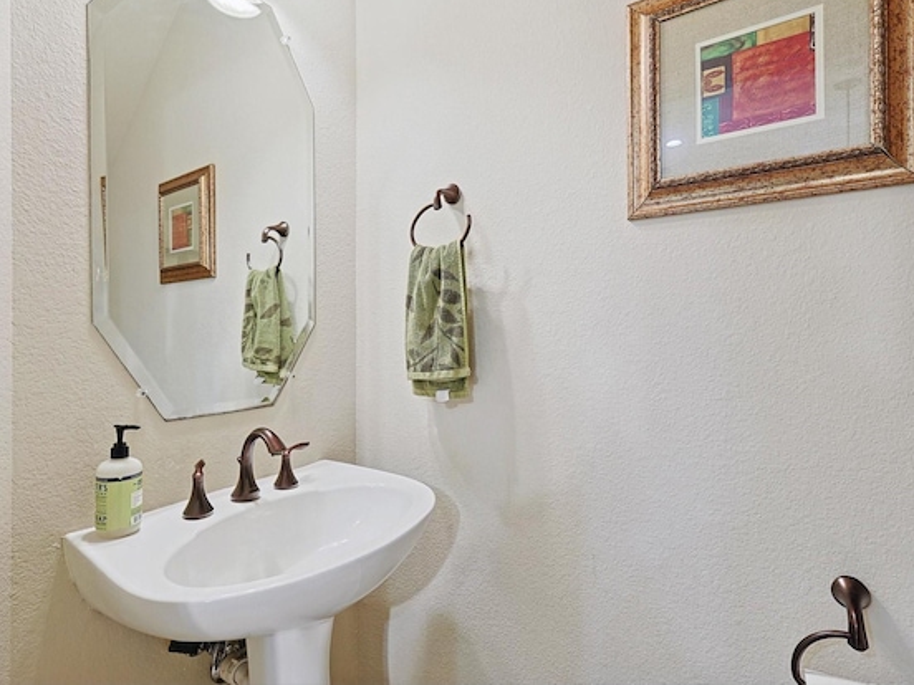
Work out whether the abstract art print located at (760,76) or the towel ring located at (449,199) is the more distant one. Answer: The towel ring.
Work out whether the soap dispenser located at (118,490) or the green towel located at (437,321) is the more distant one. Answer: The green towel.
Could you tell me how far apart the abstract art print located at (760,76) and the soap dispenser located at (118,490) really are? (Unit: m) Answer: Approx. 1.329 m.
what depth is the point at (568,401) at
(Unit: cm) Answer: Approx. 135.6 cm.
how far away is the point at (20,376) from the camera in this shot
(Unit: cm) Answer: Approx. 110.7 cm.
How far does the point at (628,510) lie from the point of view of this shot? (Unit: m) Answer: Approx. 1.287 m.
